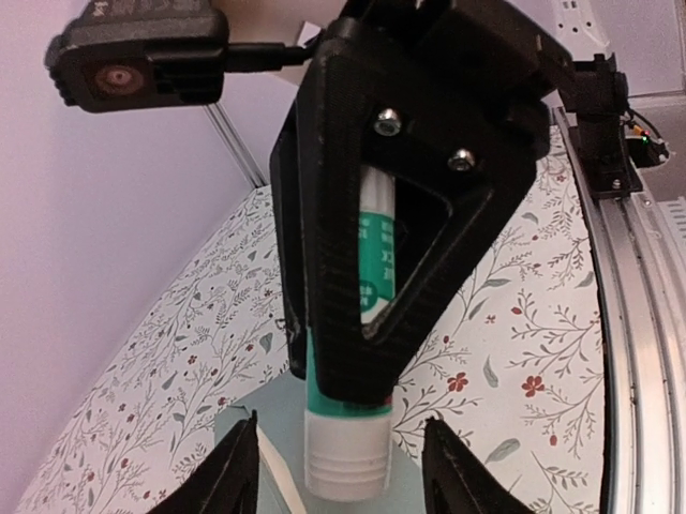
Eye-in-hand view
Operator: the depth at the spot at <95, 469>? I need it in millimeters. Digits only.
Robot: 353
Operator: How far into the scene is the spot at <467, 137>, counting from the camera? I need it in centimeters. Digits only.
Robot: 8.2
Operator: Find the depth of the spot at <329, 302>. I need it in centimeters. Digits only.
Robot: 7.5
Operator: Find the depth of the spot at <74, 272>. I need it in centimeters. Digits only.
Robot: 53.7
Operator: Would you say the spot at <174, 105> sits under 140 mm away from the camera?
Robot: Yes
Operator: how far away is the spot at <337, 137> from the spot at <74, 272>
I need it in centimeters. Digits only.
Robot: 66.6
